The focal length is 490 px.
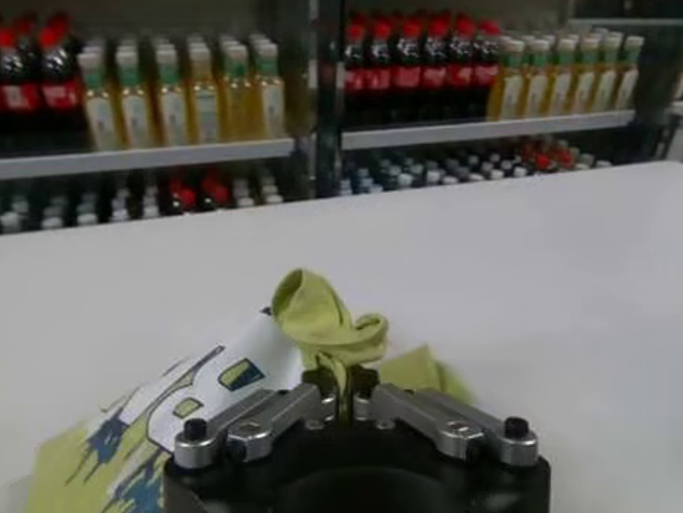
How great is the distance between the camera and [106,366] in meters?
0.36

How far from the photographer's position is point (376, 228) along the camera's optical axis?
0.58 m

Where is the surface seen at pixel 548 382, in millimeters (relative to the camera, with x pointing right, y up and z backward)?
(157, -96, -377)

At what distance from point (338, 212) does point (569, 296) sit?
0.911 ft

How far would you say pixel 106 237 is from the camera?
1.753ft

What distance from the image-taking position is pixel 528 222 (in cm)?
61.4

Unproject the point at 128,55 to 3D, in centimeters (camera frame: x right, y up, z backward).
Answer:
(-42.8, 40.3, -94.3)

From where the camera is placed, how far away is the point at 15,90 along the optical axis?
88.6 centimetres

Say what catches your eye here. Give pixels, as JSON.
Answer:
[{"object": "T-shirt", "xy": [317, 313]}]

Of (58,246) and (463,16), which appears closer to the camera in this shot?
(58,246)

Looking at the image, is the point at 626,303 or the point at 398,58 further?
the point at 398,58

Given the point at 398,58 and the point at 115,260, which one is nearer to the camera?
the point at 115,260

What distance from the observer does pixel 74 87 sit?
3.036 ft

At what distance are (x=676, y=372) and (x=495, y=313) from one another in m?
0.14

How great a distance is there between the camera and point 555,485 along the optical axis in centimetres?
30.1

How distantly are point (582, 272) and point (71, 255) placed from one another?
0.54 m

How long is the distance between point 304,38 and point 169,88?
11.78 inches

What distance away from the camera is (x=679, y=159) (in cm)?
129.7
